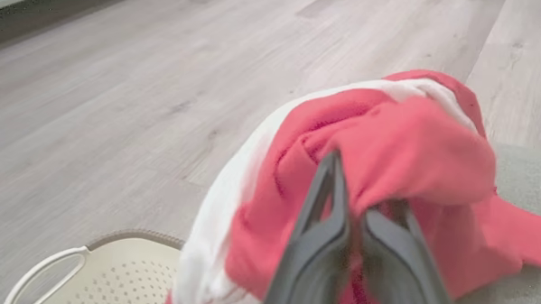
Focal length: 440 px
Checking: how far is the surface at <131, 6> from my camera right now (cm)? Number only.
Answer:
194.8
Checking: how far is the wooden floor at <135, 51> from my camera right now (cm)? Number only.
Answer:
155.2
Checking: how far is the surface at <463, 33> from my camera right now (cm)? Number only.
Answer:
140.4
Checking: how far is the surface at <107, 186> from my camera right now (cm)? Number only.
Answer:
98.7
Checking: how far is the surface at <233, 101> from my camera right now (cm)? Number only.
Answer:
120.6
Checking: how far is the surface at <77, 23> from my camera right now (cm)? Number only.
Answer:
185.3
